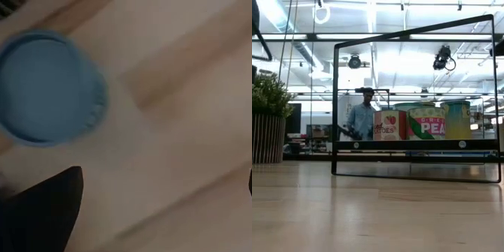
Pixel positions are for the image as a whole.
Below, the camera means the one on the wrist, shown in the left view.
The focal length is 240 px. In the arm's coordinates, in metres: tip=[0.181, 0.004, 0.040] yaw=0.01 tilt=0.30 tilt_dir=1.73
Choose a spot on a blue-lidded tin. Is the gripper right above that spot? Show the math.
Blue-lidded tin: pixel (46, 88)
Spot straight below the gripper: (167, 160)
Offset right in the picture ≈ -0.070 m
Offset up in the picture ≈ 0.045 m
Picture right, in the arm's axes = (cos(yaw), sin(yaw)) = (cos(0.01), sin(0.01)) = (1.000, 0.010)
Picture up, in the arm's axes = (-sin(yaw), cos(yaw)) = (-0.010, 1.000)
Move = offset right × picture right + offset up × picture up = -0.070 × (1.000, 0.010) + 0.045 × (-0.010, 1.000) = (-0.070, 0.044) m
Goal = tip + move = (0.181, 0.004) + (-0.070, 0.044) = (0.111, 0.048) m
Length of the move = √((-0.070)² + 0.044²) = 0.083 m
Lined up (within 0.02 m)? 0.083 ≥ 0.02, so no
